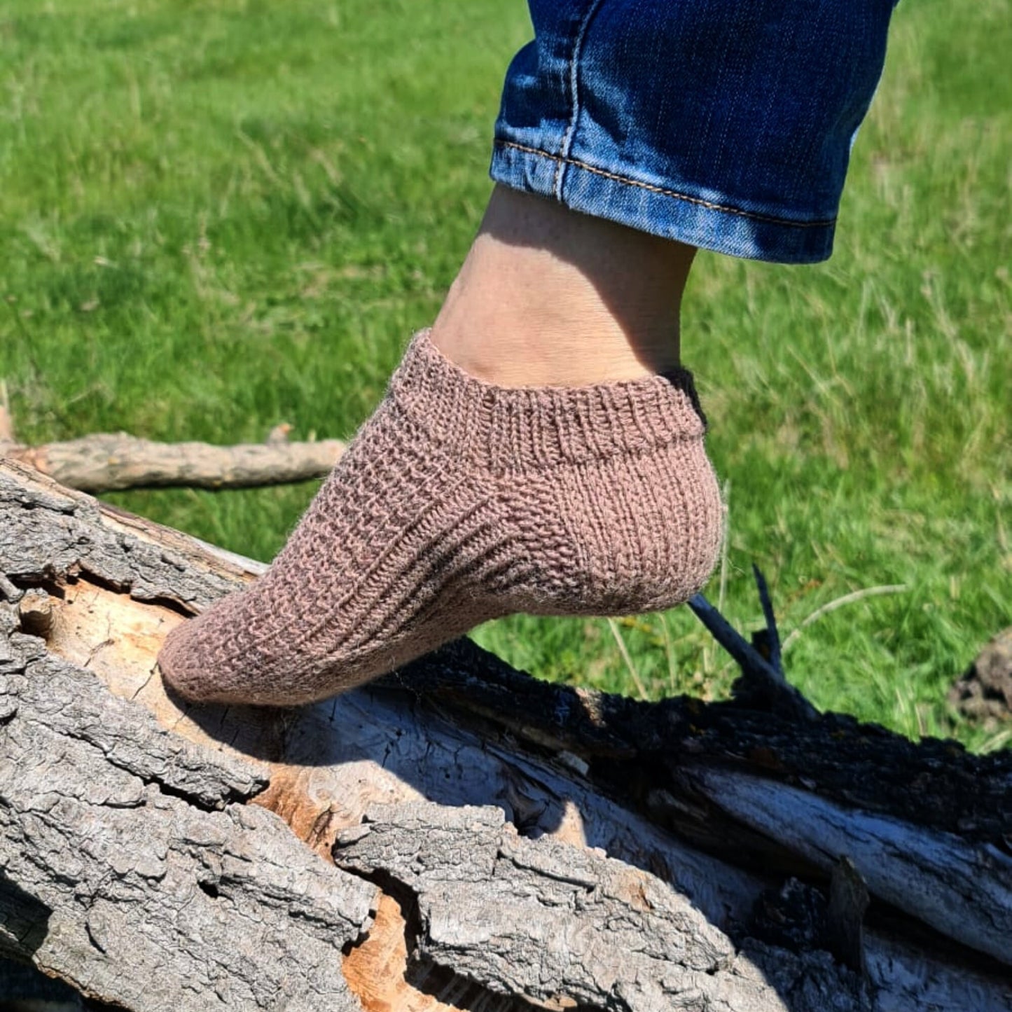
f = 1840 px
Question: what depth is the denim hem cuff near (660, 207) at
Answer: 64.1 cm

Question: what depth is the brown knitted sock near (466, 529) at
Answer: 73.1 cm

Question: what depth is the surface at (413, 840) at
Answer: 75.0 cm

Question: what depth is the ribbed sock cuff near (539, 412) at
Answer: 70.1 cm

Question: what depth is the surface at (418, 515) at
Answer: 73.6 cm

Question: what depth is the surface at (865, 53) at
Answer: 64.4 cm

